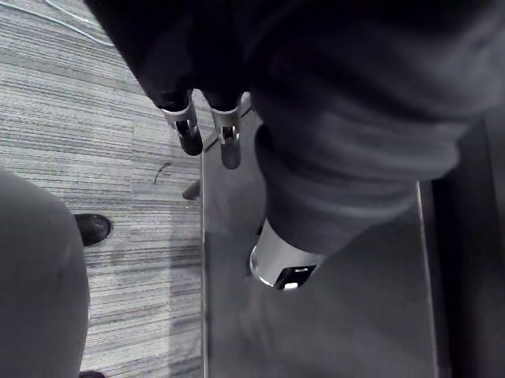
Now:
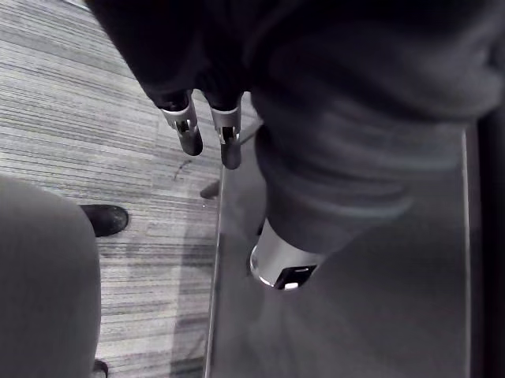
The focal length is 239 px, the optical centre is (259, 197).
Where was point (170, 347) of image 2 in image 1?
[167, 350]
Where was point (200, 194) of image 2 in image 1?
[182, 195]
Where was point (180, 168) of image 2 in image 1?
[159, 172]
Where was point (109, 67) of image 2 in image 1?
[77, 75]
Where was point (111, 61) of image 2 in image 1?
[80, 69]
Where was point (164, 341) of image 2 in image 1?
[160, 344]
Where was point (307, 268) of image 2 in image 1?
on the gripper
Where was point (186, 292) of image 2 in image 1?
[178, 294]
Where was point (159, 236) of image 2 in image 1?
[145, 241]
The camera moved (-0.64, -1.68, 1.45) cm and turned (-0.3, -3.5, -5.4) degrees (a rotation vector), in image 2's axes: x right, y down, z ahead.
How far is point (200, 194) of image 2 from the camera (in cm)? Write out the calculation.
Match in image 1: (182, 195)
Lens distortion: small
Corrected for the turn = (182, 195) rotated by (0.3, 3.5, 5.4) degrees = (198, 187)
Shift in y = 187 - 194 = -7 px, too small to triangulate
Depth by eye ≈ 62.6 cm
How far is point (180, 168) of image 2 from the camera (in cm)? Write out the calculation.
Match in image 1: (159, 172)
Lens distortion: small
Corrected for the turn = (159, 172) rotated by (0.3, 3.5, 5.4) degrees = (178, 163)
Shift in y = 163 - 168 = -5 px, too small to triangulate
Depth by eye ≈ 60.4 cm
